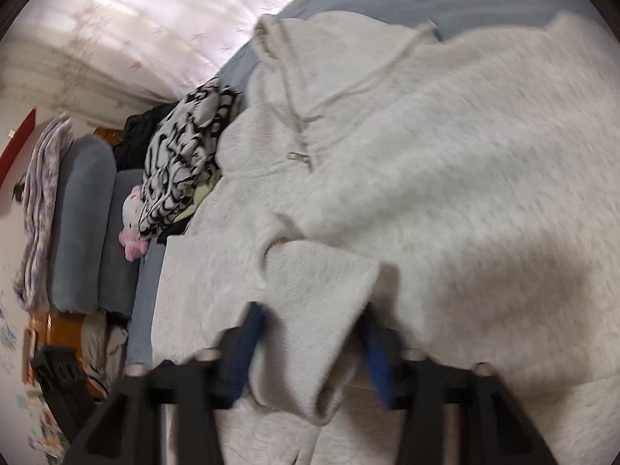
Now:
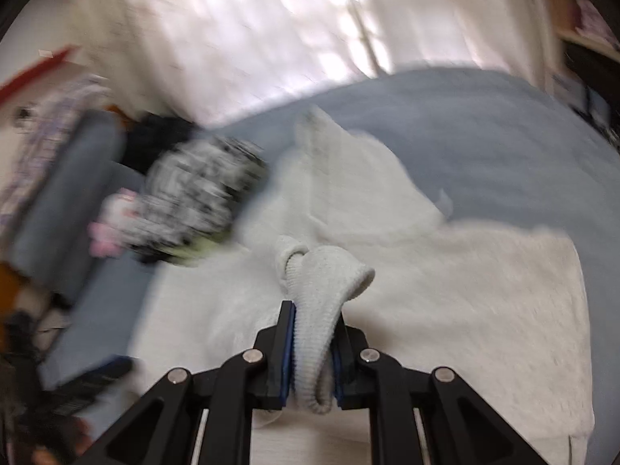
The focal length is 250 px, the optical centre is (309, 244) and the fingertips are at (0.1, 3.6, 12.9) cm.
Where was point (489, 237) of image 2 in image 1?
[501, 35]
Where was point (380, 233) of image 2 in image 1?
[356, 82]
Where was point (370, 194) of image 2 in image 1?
[336, 55]
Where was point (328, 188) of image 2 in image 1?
[292, 72]
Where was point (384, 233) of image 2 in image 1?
[361, 79]
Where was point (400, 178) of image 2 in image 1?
[366, 26]
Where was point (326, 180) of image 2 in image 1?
[288, 67]
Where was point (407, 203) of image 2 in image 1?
[381, 42]
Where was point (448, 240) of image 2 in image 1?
[446, 53]
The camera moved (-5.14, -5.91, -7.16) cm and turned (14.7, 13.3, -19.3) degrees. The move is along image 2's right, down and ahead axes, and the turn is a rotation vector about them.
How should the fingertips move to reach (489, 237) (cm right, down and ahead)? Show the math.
Same point in image 1: (501, 35)
Lens distortion: too large to triangulate
Depth ≈ 21.6 cm
Right of the camera ≈ 19.3 cm
Down from the camera ≈ -0.7 cm
From the fingertips = (right, down, depth) - fingertips = (19.3, -0.7, 21.6) - (0.1, 3.6, 12.9) = (19.2, -4.3, 8.7) cm
Between the fingers? no
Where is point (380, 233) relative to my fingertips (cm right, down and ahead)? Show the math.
Same point in image 1: (356, 82)
Lens distortion: too large to triangulate
Depth ≈ 27.0 cm
Right of the camera ≈ 7.9 cm
Down from the camera ≈ -1.2 cm
From the fingertips = (right, down, depth) - fingertips = (7.9, -1.2, 27.0) - (0.1, 3.6, 12.9) = (7.8, -4.8, 14.1) cm
Between the fingers? no
